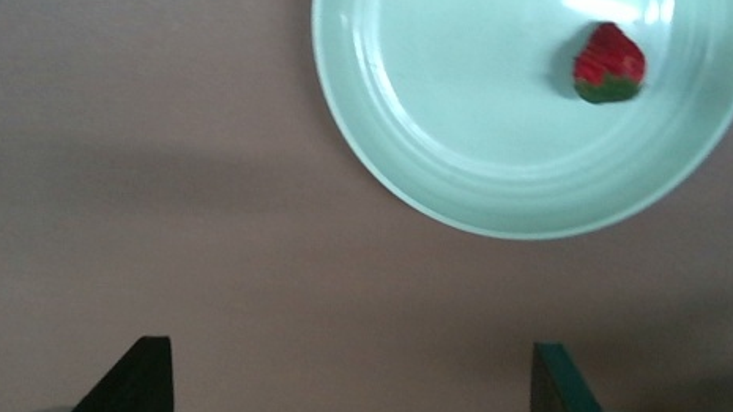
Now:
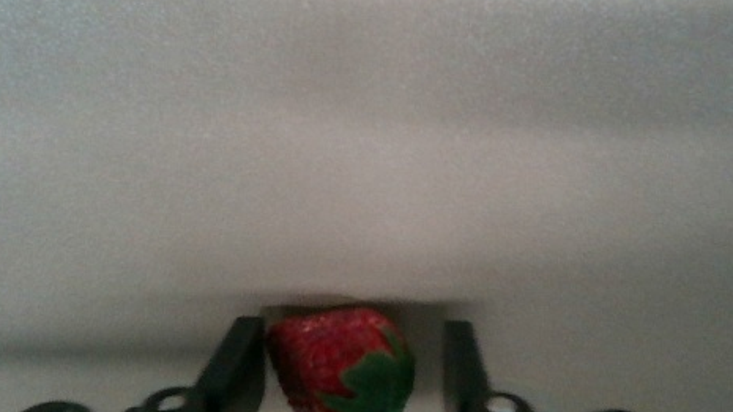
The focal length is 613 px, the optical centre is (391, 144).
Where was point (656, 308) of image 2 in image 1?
out of view
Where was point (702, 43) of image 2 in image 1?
out of view
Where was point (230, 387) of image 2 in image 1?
on the gripper
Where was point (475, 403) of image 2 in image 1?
on the gripper
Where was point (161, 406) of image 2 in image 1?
on the gripper
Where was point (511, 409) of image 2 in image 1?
on the gripper
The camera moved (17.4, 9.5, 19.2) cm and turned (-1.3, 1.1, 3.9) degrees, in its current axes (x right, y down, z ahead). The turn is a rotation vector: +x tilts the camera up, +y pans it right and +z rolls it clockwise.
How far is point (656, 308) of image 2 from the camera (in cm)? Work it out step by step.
In image 1: out of view, so can't triangulate
Depth by eye ≈ 16.2 cm
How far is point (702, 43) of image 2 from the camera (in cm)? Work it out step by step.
In image 1: out of view, so can't triangulate
Depth by eye ≈ 14.4 cm
